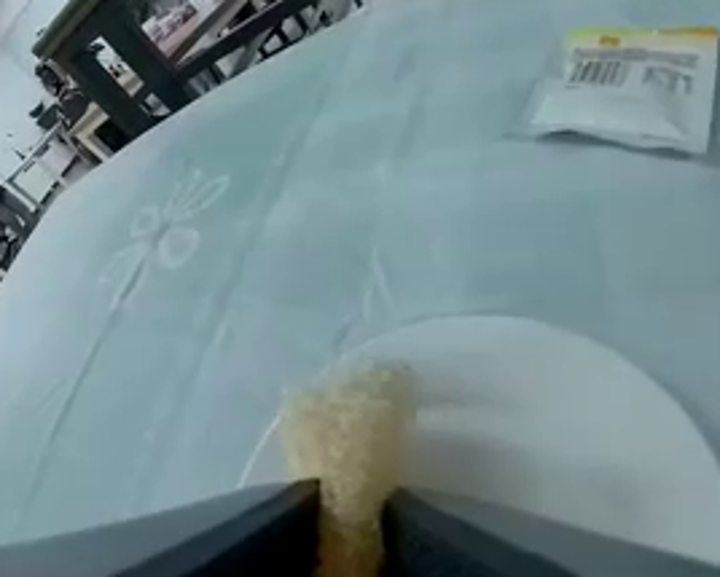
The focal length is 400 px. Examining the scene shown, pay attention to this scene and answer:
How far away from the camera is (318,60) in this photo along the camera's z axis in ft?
1.34

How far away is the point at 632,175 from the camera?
0.497ft

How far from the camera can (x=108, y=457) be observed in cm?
21.1

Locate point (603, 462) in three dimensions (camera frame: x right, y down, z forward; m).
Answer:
(0.068, 0.049, 0.098)

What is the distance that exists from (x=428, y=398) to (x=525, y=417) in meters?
0.03

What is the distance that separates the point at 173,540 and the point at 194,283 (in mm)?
222

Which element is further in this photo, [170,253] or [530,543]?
[170,253]

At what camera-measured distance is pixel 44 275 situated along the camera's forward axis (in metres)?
0.49

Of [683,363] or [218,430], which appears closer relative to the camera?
[683,363]

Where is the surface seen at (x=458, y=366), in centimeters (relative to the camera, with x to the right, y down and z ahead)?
(3.4, 2.7, 13.7)

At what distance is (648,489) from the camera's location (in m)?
0.09

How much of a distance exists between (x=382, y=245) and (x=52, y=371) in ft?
1.07

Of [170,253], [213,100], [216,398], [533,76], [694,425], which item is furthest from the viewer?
[213,100]

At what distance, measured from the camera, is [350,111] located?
30.0 cm

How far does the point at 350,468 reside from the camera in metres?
0.10

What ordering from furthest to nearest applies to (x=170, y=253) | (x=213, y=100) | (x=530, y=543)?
(x=213, y=100)
(x=170, y=253)
(x=530, y=543)

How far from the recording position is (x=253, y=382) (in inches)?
7.48

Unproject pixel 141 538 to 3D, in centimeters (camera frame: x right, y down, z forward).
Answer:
(-4.3, 4.9, 6.6)

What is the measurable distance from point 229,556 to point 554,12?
36.1 centimetres

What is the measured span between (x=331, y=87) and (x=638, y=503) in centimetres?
36.8

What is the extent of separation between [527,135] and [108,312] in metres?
0.34

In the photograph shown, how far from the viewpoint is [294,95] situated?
381 millimetres

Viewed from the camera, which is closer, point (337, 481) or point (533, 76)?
point (337, 481)
